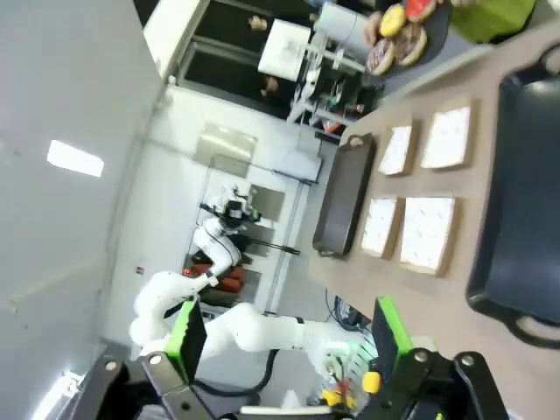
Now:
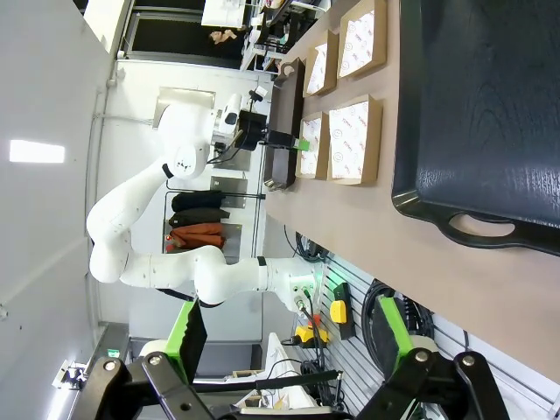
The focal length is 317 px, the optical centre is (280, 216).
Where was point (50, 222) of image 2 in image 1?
[75, 232]
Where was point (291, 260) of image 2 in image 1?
[328, 325]
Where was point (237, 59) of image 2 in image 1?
[283, 109]
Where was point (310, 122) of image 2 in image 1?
[378, 201]
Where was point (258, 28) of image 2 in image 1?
[312, 84]
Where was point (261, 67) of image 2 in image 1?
[307, 122]
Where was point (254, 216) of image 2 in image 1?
[275, 267]
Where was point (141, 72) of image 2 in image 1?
[189, 102]
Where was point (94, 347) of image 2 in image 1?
[92, 363]
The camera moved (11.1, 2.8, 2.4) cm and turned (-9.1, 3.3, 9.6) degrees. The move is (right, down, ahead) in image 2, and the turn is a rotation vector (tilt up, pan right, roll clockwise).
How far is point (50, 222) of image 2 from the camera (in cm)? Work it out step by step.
Match in image 1: (75, 232)
Lens distortion: too large to triangulate
Estimated depth: about 250.5 cm
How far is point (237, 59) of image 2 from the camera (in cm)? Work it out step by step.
Match in image 1: (283, 109)
Lens distortion: too large to triangulate
Estimated depth: about 432.4 cm
